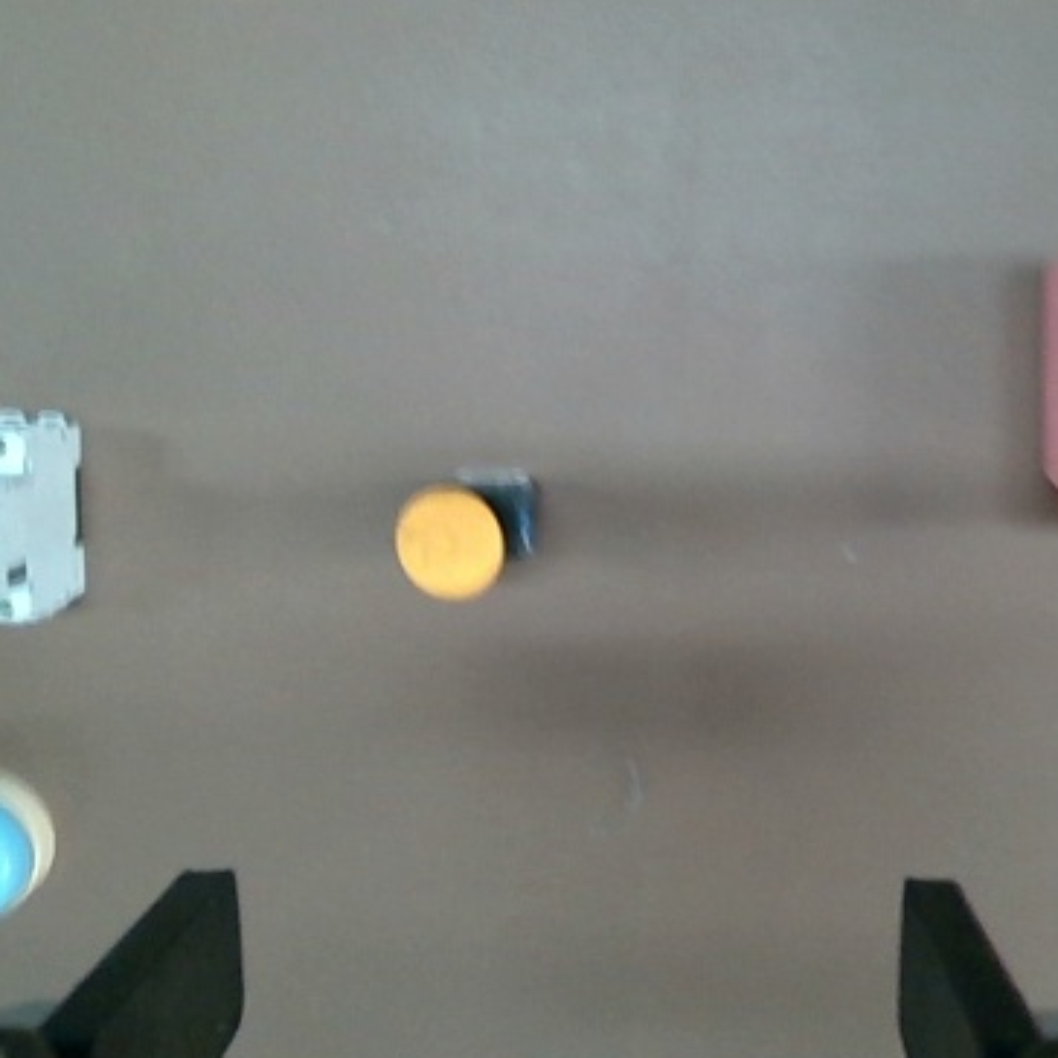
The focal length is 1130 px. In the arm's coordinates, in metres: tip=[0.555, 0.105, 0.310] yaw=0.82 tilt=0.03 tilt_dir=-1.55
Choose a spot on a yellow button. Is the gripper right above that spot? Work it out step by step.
Yellow button: pixel (451, 544)
Where the gripper would land: (639, 535)
Error right in the image ~ -0.065 m
Error up in the image ~ 0.011 m
Image right, in the arm's axes = (cos(yaw), sin(yaw)) = (cos(0.82), sin(0.82)) = (0.682, 0.731)
Image up, in the arm's axes = (-sin(yaw), cos(yaw)) = (-0.731, 0.682)
Move = error right * image right + error up * image up = -0.065 * (0.682, 0.731) + 0.011 * (-0.731, 0.682) = (-0.052, -0.040) m
New position = tip + move = (0.555, 0.105) + (-0.052, -0.040) = (0.503, 0.065) m
Length of the move = sqrt((-0.052)**2 + (-0.040)**2) = 0.066 m
Lined up (within 0.02 m)? 0.066 >= 0.02, so no
